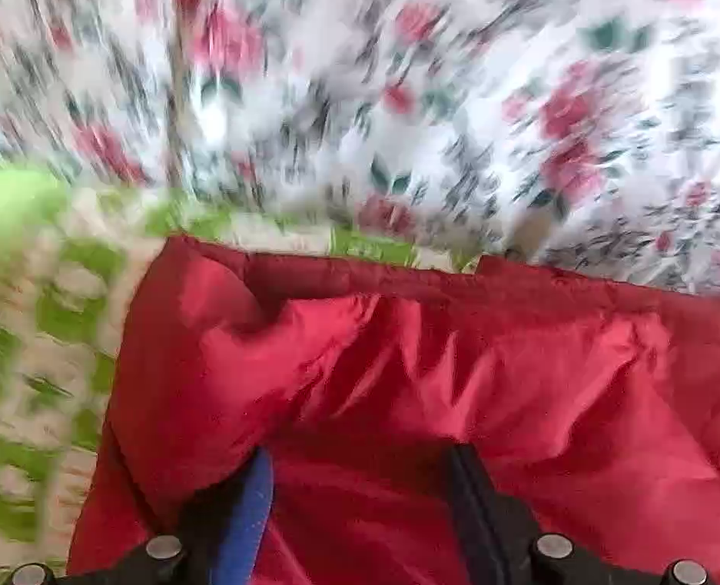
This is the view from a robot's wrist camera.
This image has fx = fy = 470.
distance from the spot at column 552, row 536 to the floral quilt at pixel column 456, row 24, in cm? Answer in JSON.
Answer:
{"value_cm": 15.5}
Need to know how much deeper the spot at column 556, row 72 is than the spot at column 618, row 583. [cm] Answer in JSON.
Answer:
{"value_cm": 8.9}
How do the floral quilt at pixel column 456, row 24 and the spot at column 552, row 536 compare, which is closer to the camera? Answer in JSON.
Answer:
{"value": "spot at column 552, row 536"}
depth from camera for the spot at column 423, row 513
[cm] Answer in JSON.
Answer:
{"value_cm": 11.1}
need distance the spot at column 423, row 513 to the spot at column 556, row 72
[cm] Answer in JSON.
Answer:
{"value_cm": 15.5}
